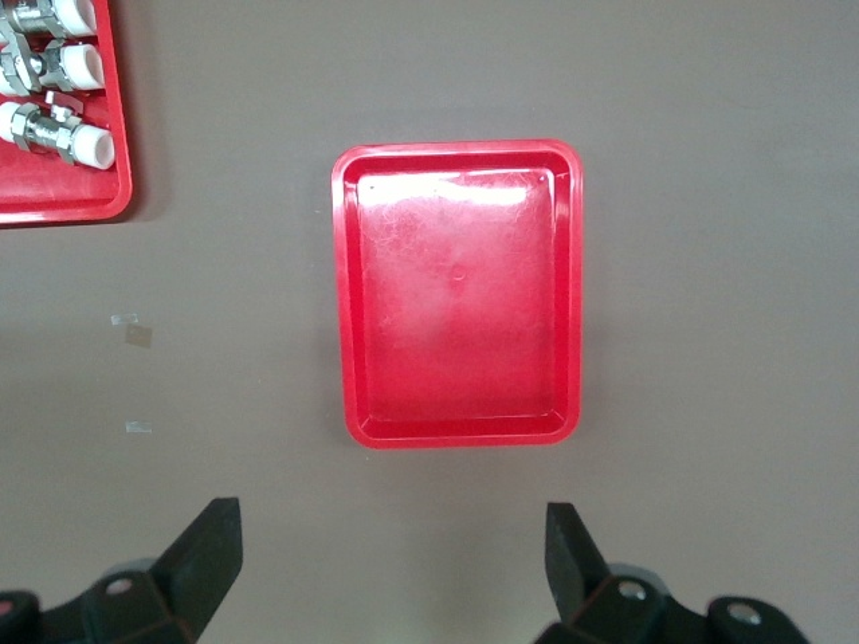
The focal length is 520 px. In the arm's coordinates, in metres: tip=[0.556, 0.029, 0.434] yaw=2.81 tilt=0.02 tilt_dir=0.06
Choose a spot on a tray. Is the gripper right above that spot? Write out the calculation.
Tray: pixel (458, 235)
Going straight down, the gripper lands at: (427, 329)
Gap right in the image ~ 0.036 m
Gap up in the image ~ 0.104 m
Image right, in the arm's axes = (cos(yaw), sin(yaw)) = (cos(2.81), sin(2.81)) = (-0.946, 0.326)
Image up, in the arm's axes = (-sin(yaw), cos(yaw)) = (-0.326, -0.946)
Move = gap right * image right + gap up * image up = 0.036 * (-0.946, 0.326) + 0.104 * (-0.326, -0.946) = (-0.068, -0.087) m
New position = tip + move = (0.556, 0.029) + (-0.068, -0.087) = (0.488, -0.058) m
Distance to move = sqrt((-0.068)**2 + (-0.087)**2) = 0.110 m
Lined up (within 0.02 m)? 0.110 >= 0.02, so no
